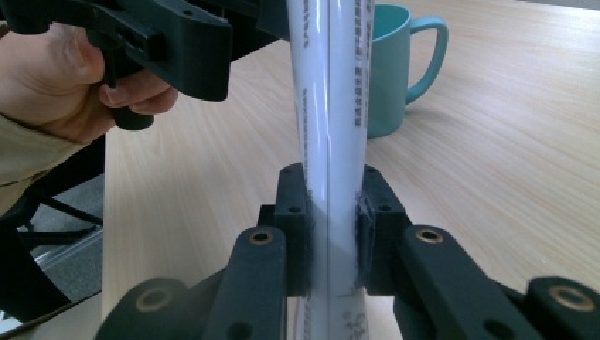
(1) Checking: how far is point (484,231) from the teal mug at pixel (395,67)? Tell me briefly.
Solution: Around 14.3 cm, point to point.
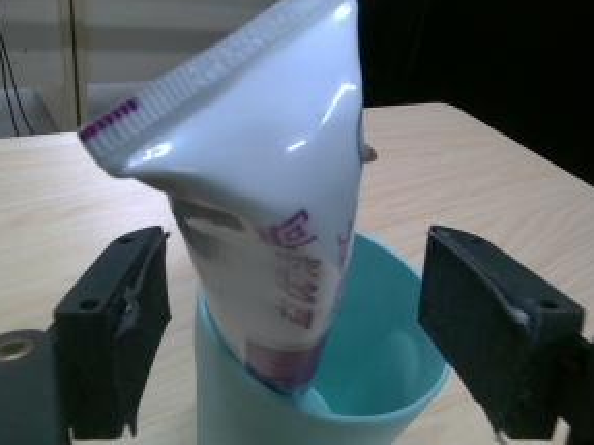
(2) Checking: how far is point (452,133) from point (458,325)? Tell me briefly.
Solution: Around 53.0 cm, point to point.
